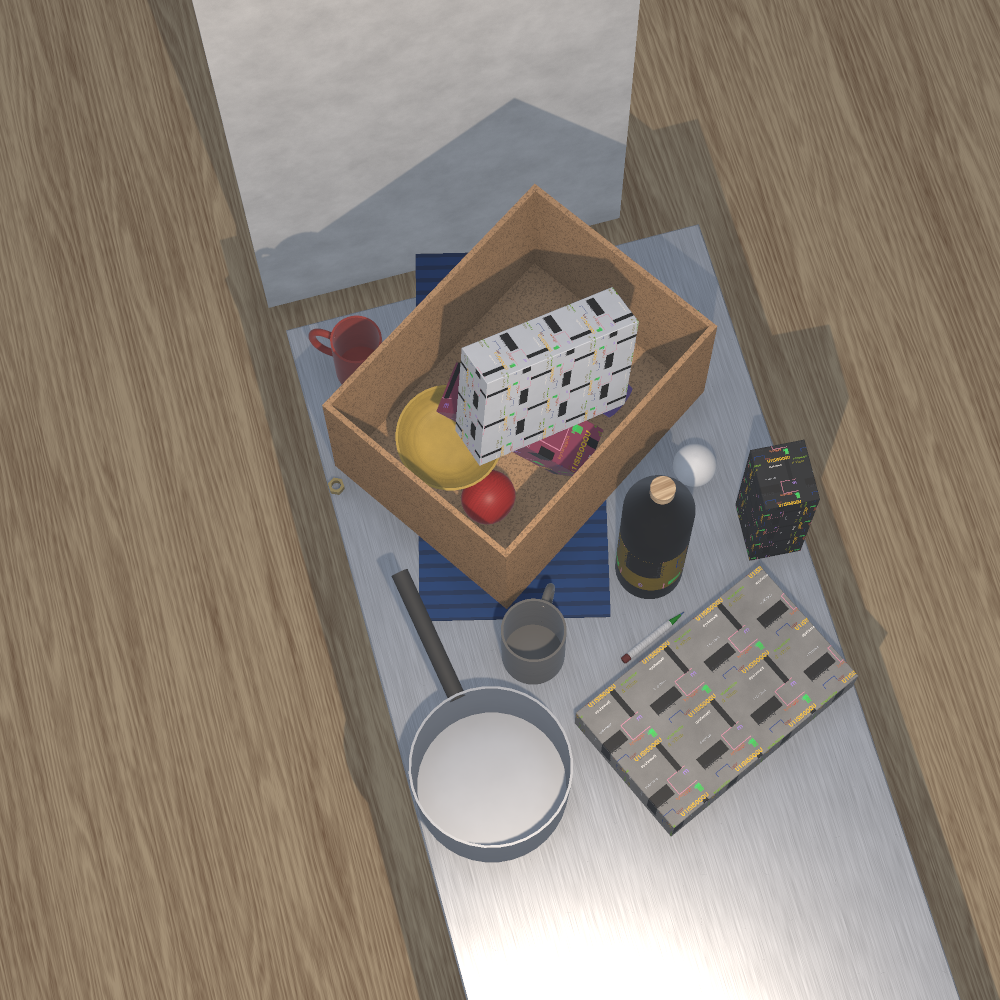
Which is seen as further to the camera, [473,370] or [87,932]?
[87,932]

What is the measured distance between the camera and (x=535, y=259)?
317.4 cm

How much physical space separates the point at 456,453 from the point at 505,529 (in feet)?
0.395

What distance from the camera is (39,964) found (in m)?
3.519

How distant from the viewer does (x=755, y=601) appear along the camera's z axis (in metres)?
2.977

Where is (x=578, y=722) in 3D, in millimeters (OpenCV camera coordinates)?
(99, 280, 2959)

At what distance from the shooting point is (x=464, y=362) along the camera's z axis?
9.164 feet

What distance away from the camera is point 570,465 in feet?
9.832

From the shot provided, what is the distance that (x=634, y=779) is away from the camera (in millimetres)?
2903

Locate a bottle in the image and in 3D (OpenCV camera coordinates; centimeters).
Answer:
(654, 536), at (18.5, 4.4, 281.0)

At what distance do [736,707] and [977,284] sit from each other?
1222 millimetres

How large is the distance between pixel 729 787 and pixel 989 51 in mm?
1642

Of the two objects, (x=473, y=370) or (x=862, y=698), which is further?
(x=862, y=698)

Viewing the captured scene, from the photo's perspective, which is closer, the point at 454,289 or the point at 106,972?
the point at 454,289

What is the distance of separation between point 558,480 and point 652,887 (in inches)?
21.49

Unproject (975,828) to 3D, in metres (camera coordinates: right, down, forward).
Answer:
(0.724, 0.500, 3.576)

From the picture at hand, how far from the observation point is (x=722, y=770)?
2.906 m

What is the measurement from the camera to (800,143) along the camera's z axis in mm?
3954
